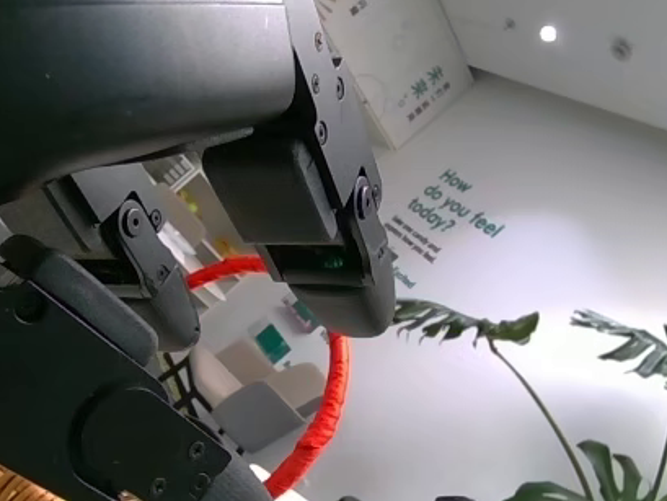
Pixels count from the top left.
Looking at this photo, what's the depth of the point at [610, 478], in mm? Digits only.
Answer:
1616
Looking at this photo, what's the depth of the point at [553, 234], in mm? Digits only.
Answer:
3331
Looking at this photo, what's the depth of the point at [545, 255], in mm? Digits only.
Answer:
3280
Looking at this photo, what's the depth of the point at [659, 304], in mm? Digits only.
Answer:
2875
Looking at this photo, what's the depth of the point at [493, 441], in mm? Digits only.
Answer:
2832
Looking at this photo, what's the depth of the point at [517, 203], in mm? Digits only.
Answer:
3551
